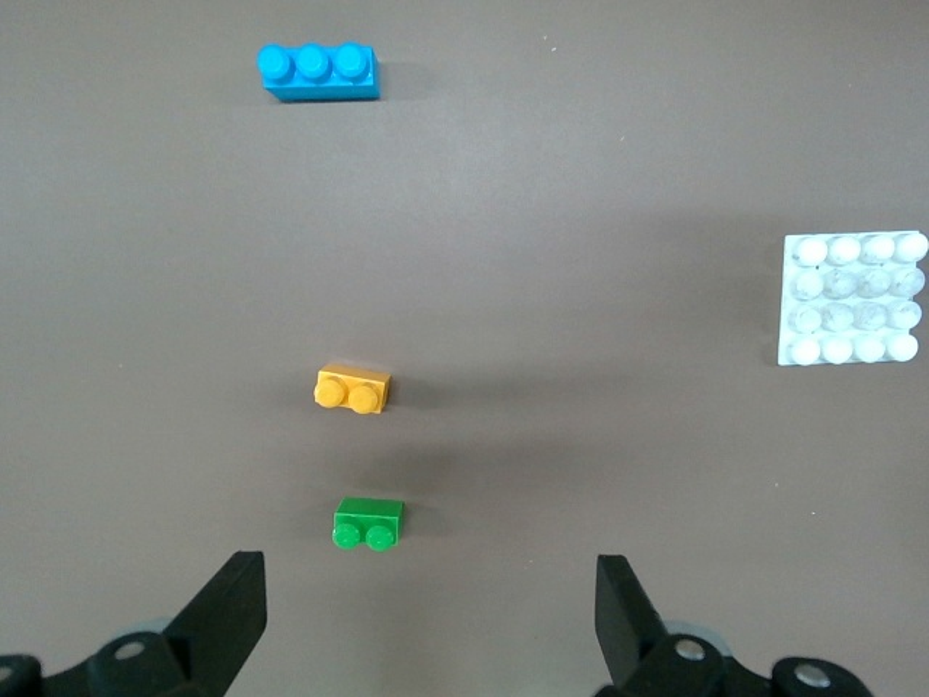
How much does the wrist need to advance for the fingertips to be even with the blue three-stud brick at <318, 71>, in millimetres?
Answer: about 326 mm
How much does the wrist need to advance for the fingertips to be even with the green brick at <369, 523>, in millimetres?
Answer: about 371 mm
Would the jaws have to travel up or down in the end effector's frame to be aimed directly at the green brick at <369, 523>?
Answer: down
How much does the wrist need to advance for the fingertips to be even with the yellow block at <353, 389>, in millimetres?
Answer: about 351 mm
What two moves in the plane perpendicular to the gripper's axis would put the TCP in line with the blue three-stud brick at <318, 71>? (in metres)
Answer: left by 0.116 m, then up by 0.271 m
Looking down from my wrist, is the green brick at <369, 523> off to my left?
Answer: yes
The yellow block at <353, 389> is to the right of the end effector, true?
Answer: no
